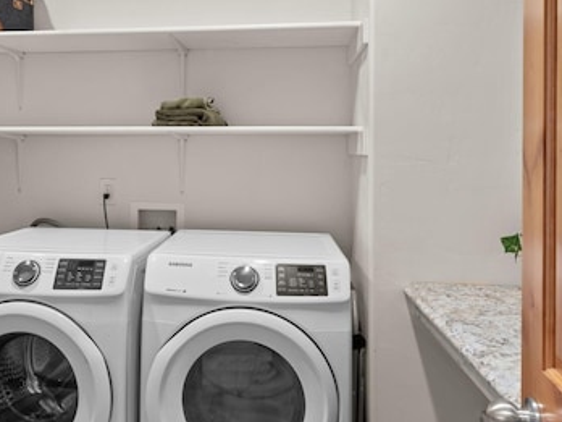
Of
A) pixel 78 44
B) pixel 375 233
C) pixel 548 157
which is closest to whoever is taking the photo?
pixel 548 157

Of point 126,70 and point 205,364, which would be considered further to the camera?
point 126,70

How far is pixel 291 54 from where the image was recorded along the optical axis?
2518mm

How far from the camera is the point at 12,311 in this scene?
173 cm

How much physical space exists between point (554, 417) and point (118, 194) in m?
2.11

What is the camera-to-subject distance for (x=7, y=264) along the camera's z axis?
1.79 meters

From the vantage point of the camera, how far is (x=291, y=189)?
258cm

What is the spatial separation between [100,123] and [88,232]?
0.52 metres

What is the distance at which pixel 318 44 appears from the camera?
98.0 inches

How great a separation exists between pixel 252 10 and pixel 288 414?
5.38ft

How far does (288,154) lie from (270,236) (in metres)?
0.41

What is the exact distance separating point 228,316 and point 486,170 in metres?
0.92

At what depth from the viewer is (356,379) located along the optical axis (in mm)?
2186

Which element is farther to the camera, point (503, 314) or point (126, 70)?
point (126, 70)

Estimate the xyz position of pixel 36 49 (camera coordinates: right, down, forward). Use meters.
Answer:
(-1.08, -0.72, 2.43)

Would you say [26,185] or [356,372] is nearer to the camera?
[356,372]

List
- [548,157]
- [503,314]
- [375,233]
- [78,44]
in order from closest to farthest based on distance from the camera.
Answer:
[548,157], [503,314], [375,233], [78,44]

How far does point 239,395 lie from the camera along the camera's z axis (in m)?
1.84

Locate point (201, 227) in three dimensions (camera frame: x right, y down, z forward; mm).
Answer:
(-360, 71, 2586)

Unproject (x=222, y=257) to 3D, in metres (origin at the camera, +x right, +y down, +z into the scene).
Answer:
(-0.19, 0.15, 1.85)

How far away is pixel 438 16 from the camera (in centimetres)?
187

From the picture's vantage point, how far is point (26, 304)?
1.74m

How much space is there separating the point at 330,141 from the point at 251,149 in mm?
344
